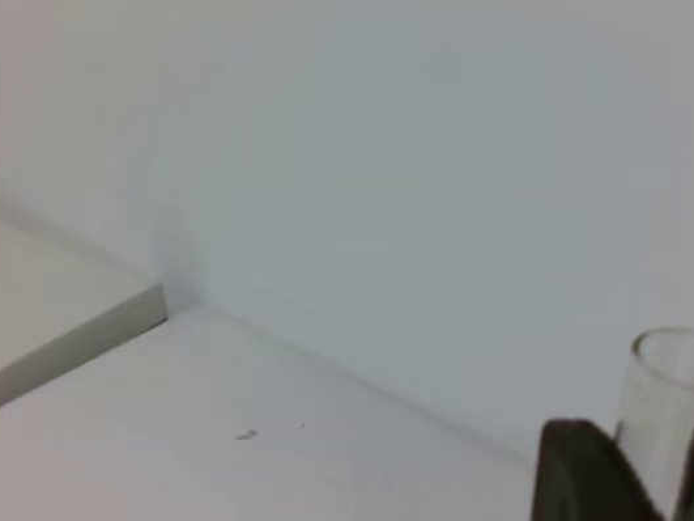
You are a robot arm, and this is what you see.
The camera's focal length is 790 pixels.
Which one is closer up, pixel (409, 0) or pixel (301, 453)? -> pixel (409, 0)
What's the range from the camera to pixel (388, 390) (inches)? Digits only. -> 18.9
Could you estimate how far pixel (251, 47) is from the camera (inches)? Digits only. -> 17.8
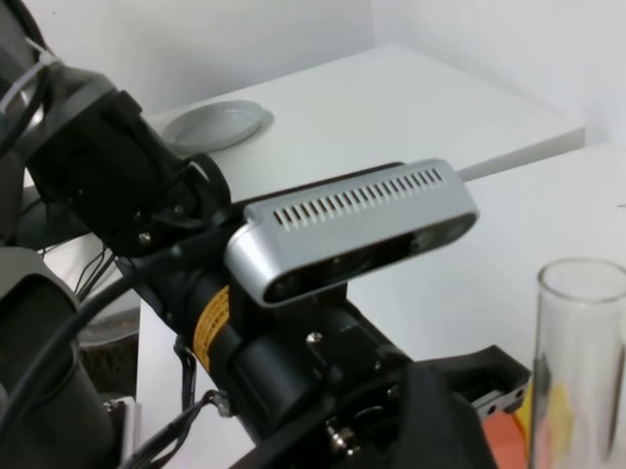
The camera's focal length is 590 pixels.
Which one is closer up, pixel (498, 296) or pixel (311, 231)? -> pixel (311, 231)
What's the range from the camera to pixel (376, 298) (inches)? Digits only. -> 23.6
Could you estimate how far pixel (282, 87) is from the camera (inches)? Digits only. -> 49.7
